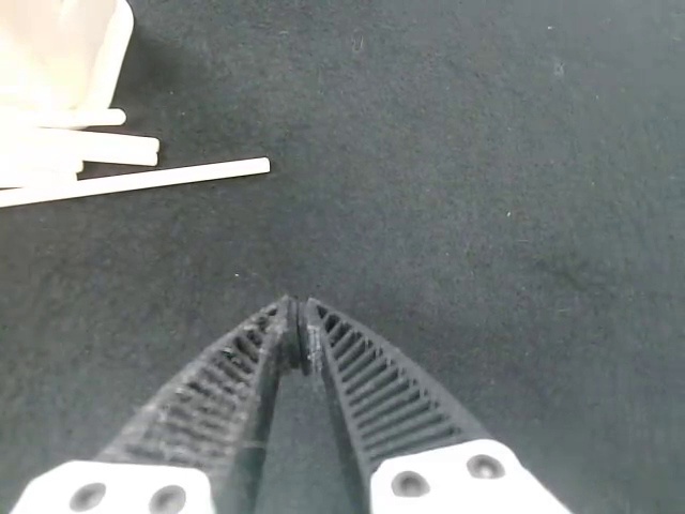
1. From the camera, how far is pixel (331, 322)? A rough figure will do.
0.13m
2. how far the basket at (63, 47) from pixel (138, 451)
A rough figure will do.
0.14m
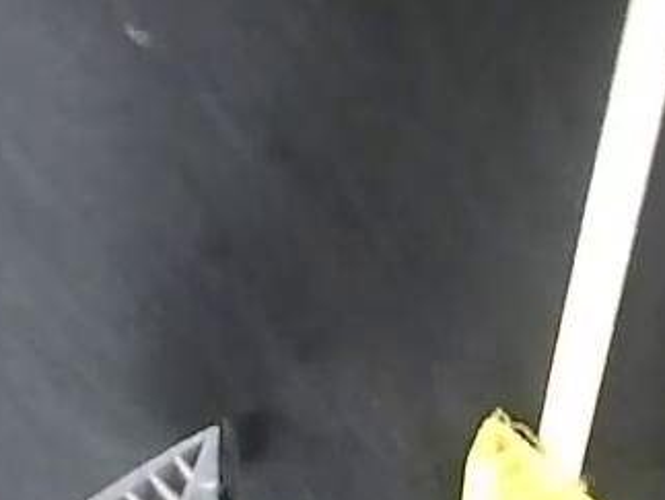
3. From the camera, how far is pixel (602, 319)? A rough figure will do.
0.12m
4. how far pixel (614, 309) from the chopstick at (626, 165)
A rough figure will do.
0.02m
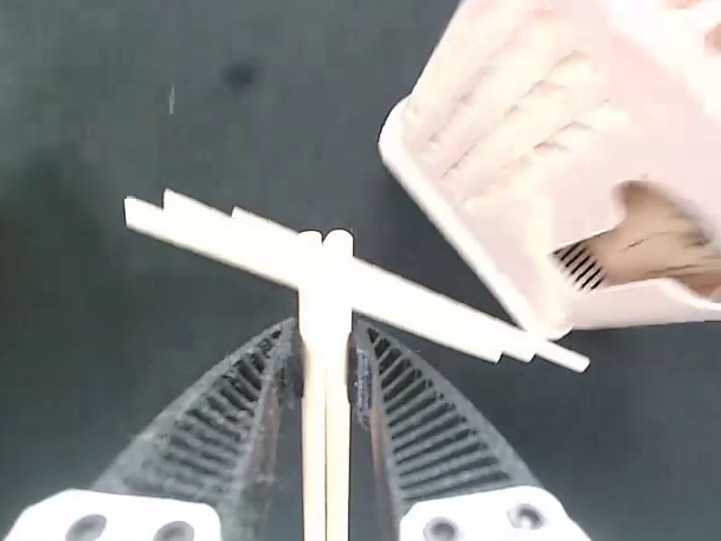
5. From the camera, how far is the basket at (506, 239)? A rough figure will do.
0.24m
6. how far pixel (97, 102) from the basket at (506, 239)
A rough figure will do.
0.20m
